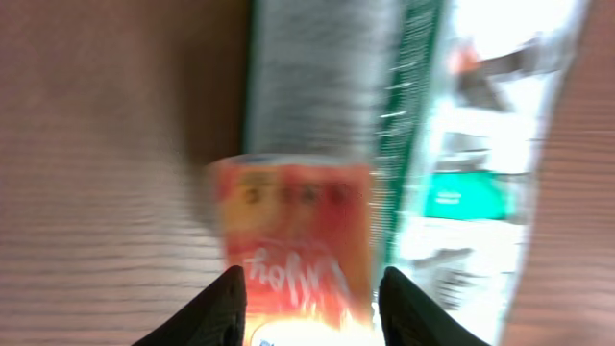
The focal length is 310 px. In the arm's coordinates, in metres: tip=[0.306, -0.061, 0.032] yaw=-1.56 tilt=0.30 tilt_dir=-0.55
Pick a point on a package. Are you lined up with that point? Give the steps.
Package: pixel (293, 197)
Spot straight below the gripper: (305, 280)
Gap right in the picture ≈ -0.003 m
Gap up in the picture ≈ 0.026 m
Picture right, in the arm's axes = (cos(yaw), sin(yaw)) = (cos(-1.56), sin(-1.56)) = (0.011, -1.000)
Picture up, in the arm's axes = (-sin(yaw), cos(yaw)) = (1.000, 0.011)
Move = gap right × picture right + gap up × picture up = -0.003 × (0.011, -1.000) + 0.026 × (1.000, 0.011) = (0.026, 0.003) m
Goal = tip + move = (0.306, -0.061) + (0.026, 0.003) = (0.332, -0.058) m
Length of the move = √(0.026² + 0.003²) = 0.026 m
Lined up (within 0.02 m)? 0.026 ≥ 0.02, so no
